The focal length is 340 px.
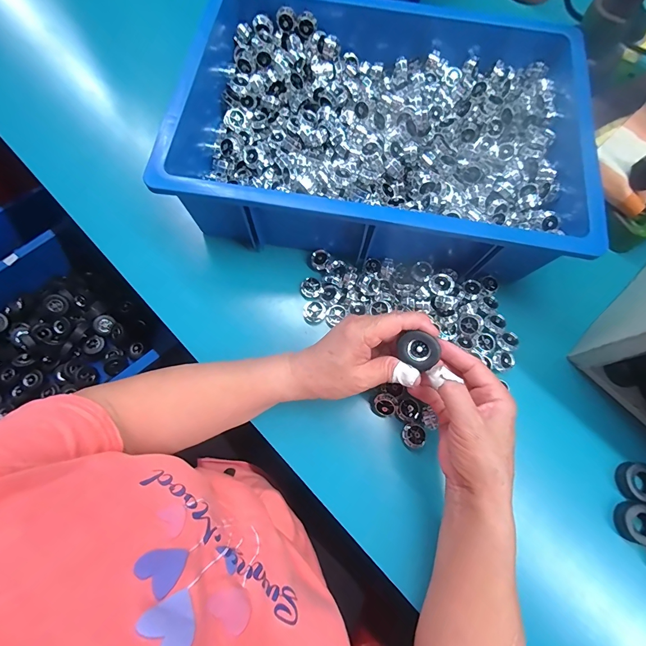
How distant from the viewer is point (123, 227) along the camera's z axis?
472mm

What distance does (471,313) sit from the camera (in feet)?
1.268

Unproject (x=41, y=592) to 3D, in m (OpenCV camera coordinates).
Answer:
(-0.135, 0.130, 0.164)

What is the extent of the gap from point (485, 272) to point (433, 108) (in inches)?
8.88

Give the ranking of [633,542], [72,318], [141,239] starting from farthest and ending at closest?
1. [72,318]
2. [141,239]
3. [633,542]

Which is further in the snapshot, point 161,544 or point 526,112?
point 526,112

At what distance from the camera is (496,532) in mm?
260

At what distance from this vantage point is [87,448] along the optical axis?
0.266 meters

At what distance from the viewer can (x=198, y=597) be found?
201 millimetres

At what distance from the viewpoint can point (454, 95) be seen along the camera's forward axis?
1.479ft

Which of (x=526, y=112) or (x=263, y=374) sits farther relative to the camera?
(x=526, y=112)

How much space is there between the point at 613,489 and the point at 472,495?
0.690 feet

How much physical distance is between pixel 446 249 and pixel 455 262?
0.80 inches

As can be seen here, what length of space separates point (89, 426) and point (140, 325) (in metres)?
0.397

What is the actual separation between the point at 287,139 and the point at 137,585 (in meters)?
0.450

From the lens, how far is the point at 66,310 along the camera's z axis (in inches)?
24.39

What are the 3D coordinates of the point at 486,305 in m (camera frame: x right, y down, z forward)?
(0.193, -0.020, 0.402)

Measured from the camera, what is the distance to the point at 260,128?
1.476ft

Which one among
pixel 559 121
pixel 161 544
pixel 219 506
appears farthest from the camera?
pixel 559 121

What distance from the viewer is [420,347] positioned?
0.308 meters

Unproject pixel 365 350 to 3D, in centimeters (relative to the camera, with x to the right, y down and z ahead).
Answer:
(3.7, 2.4, 30.1)

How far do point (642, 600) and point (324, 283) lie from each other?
1.460 ft

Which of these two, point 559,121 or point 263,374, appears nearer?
point 263,374
